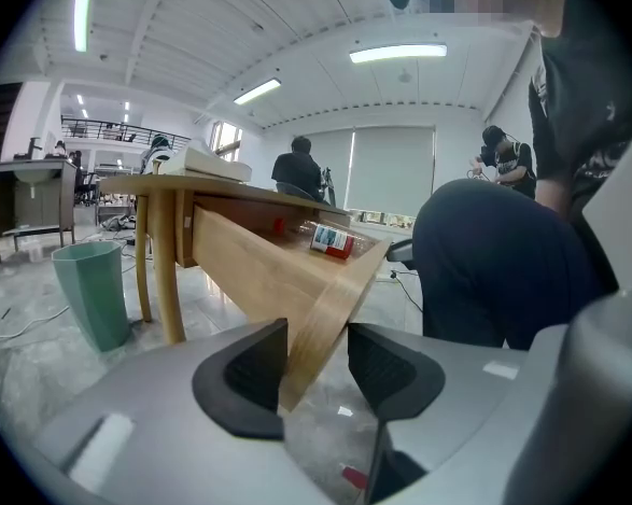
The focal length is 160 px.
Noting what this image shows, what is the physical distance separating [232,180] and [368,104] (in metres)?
3.932

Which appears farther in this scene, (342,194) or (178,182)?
(342,194)

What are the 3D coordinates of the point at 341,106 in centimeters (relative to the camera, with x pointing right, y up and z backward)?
(57.6, 324.1, -279.0)

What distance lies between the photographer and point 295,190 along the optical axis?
1320 mm

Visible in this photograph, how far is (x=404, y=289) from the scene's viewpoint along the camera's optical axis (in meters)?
1.040

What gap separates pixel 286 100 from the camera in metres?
2.729

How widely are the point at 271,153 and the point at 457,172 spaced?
4.634 m

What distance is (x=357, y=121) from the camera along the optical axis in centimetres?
293.9

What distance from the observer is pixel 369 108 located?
267.1 cm

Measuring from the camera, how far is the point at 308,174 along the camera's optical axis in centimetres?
139.2

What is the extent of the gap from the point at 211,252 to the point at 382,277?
1.210 metres

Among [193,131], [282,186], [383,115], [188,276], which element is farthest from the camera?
[193,131]

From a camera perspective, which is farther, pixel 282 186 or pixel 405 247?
pixel 282 186

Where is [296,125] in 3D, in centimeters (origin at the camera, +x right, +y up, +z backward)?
(-52.7, 340.8, -362.9)

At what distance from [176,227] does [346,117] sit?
4271 mm

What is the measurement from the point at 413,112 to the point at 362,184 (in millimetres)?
1928

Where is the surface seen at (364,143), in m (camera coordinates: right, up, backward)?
(1.091, 2.429, -3.113)

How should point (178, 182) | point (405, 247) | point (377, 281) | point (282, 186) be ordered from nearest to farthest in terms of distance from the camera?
point (178, 182), point (405, 247), point (377, 281), point (282, 186)

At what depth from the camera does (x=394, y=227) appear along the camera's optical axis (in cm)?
306.1

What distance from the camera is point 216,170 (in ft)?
1.038

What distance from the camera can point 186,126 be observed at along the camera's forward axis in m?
5.620

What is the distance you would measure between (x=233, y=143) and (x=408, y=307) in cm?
737.4

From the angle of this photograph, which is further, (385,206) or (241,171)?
(385,206)
